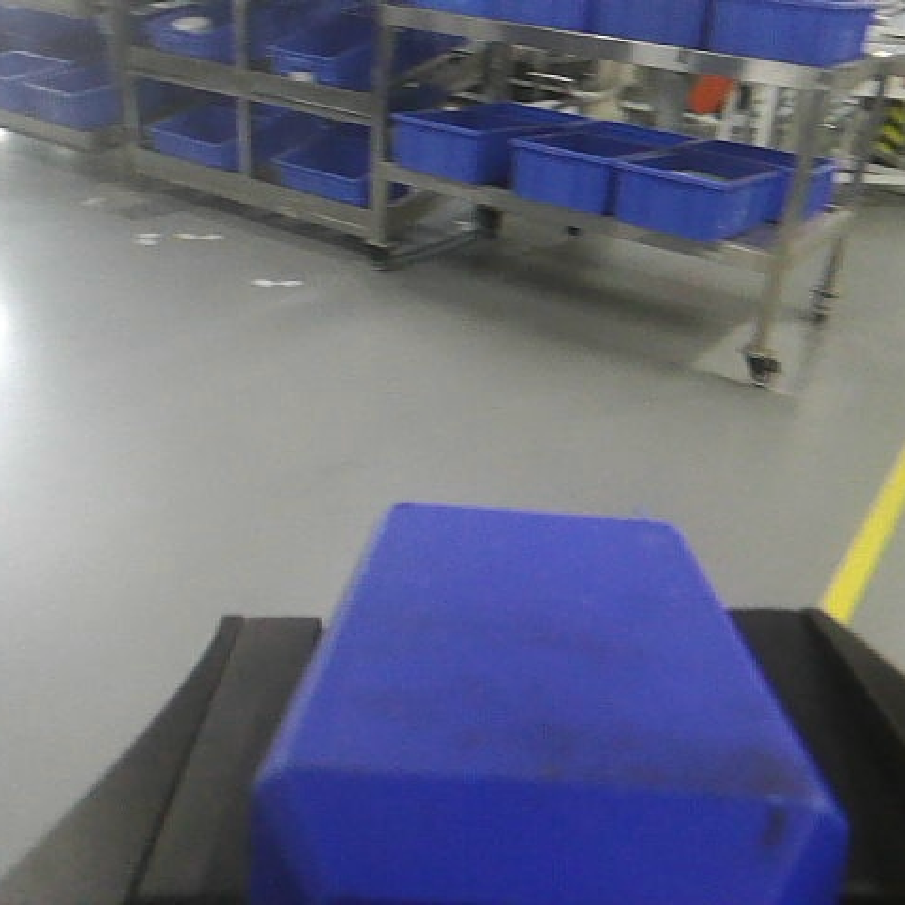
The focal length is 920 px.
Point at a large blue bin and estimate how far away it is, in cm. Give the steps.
Pixel: (532, 717)
Endpoints: (291, 706), (777, 706)
Apparent span = 777 − 291 = 486 px
Real span ≈ 4.2 cm
Depth = focal length × real span ÷ apparent span = 920 × 4.2 ÷ 486 = 8.0 cm
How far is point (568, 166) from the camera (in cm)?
268.5
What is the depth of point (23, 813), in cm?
124.7
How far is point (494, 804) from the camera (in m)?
0.07
